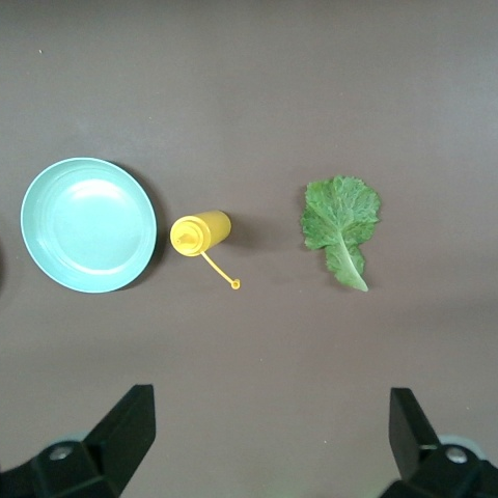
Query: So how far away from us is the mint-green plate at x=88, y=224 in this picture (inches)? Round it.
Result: 24 inches
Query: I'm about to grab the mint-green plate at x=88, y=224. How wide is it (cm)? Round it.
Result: 20 centimetres
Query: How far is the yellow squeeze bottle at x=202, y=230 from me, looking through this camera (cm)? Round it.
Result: 46 centimetres
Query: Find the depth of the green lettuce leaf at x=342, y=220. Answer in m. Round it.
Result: 0.59 metres
